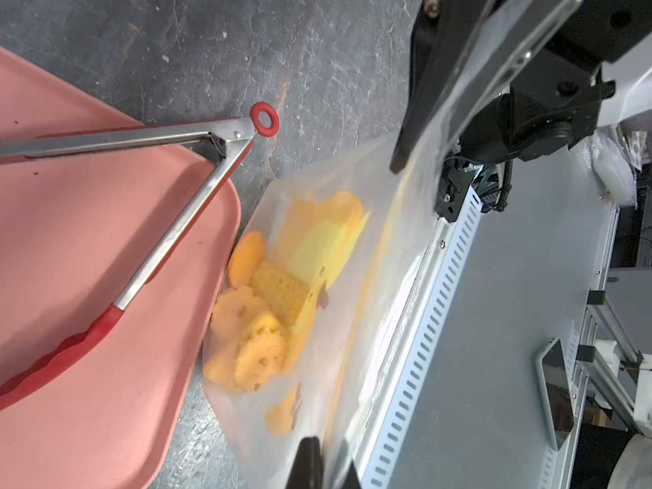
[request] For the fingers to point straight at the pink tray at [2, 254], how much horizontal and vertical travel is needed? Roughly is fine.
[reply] 175 mm left, 19 mm up
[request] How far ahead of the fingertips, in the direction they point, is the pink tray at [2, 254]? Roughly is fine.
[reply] 99 mm
